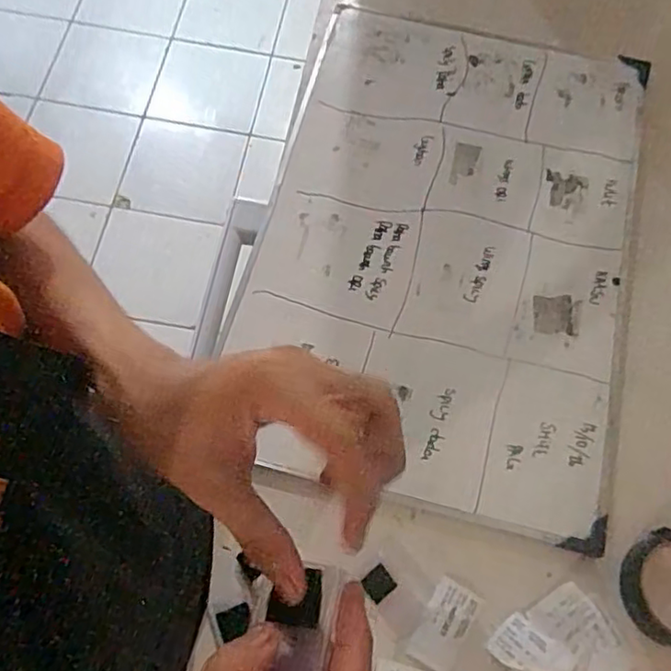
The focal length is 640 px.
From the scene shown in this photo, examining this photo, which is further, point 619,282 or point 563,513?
point 619,282

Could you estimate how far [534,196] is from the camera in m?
0.704

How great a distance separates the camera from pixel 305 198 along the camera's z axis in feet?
2.286

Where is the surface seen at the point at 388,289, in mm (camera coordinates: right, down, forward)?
(54, -48, 657)

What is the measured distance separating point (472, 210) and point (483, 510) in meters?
0.320

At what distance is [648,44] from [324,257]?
1.734 feet

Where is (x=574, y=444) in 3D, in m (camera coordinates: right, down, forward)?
(0.225, 0.102, 0.596)

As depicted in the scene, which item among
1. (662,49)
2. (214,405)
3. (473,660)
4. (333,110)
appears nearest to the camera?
(214,405)

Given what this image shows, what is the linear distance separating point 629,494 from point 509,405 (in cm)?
15.9

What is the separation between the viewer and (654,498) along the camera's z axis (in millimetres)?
631

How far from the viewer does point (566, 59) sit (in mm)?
773

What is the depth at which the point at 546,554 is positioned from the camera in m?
0.563

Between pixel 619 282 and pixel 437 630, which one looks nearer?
pixel 437 630

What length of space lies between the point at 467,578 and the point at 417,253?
1.062ft

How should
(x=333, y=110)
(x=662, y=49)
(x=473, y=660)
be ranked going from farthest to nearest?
(x=662, y=49)
(x=333, y=110)
(x=473, y=660)

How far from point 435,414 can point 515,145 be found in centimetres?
33.1

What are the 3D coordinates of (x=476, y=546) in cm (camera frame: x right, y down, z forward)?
(12.6, 18.8, 56.4)

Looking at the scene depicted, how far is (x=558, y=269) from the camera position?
2.185 feet

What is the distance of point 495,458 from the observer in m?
0.592

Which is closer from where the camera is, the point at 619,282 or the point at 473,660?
the point at 473,660

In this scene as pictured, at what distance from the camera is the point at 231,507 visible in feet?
0.938

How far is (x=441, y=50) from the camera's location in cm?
76.8

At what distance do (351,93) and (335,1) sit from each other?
157mm
